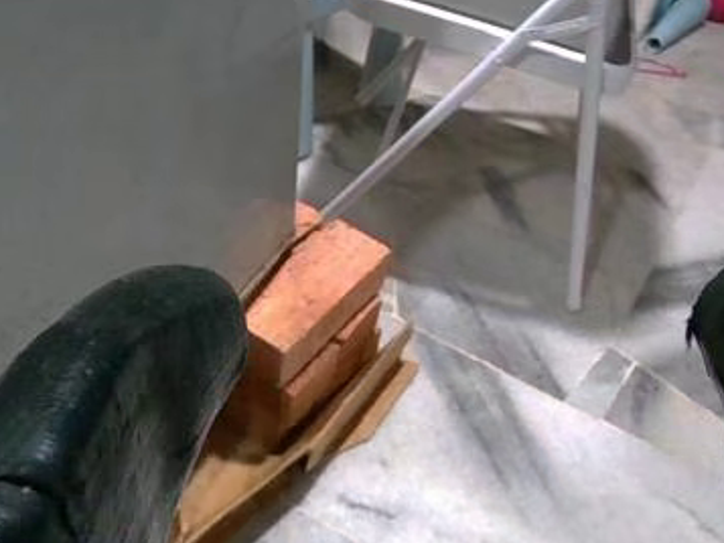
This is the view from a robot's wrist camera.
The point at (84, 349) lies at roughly 7 centimeters from the camera.
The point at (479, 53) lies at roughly 97 centimeters from the camera.
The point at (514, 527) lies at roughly 93 centimeters from the camera.
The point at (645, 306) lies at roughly 119 centimeters from the camera.
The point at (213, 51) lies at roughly 62 centimeters from the camera.
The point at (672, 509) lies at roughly 96 centimeters from the camera.
